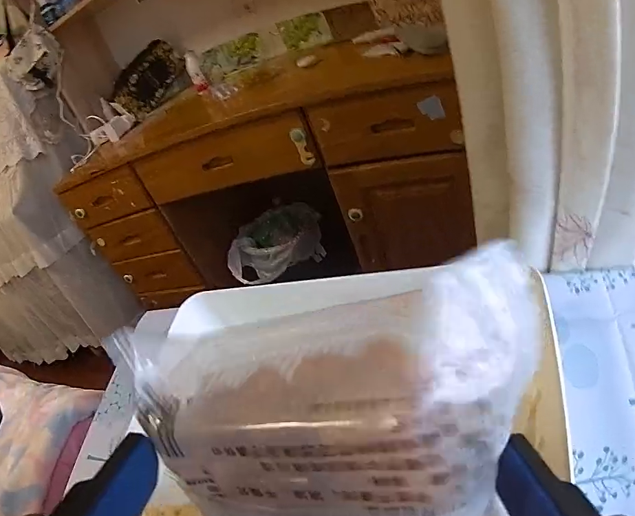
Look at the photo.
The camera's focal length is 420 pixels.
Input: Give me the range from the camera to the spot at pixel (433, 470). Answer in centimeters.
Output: 8.1 centimeters
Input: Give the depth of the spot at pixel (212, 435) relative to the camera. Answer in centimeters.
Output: 9.5 centimeters
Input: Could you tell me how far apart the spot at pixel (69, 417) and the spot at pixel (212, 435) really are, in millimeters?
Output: 681 millimeters
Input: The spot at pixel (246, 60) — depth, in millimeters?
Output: 1273 millimeters
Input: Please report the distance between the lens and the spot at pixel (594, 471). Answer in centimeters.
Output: 22.6 centimeters
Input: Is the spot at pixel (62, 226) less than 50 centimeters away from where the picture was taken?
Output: no
